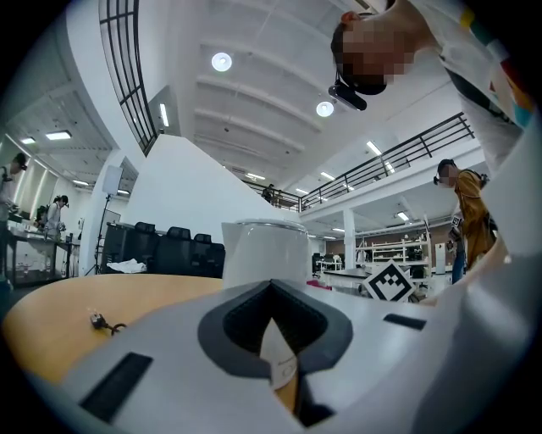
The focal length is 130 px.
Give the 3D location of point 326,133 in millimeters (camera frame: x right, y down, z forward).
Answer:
(2534, -3758, 4932)

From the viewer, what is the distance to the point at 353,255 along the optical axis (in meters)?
3.599

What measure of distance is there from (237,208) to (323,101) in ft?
16.983

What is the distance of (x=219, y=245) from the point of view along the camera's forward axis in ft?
9.072

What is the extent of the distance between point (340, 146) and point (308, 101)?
219.8cm

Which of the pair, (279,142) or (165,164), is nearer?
(165,164)

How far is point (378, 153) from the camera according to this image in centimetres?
440.0

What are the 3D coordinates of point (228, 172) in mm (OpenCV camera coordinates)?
(-1203, -1250, 3439)

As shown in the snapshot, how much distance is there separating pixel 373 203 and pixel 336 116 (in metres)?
4.063

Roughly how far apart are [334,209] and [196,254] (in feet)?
14.536

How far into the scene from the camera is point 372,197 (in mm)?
3076

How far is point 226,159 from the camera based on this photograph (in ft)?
23.755

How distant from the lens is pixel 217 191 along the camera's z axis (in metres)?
3.162

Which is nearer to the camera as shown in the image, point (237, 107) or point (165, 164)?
point (165, 164)

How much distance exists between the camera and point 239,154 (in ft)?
22.391

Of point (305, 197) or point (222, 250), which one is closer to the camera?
point (222, 250)

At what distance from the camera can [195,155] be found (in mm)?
3034

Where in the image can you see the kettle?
(267, 250)

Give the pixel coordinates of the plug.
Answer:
(100, 321)
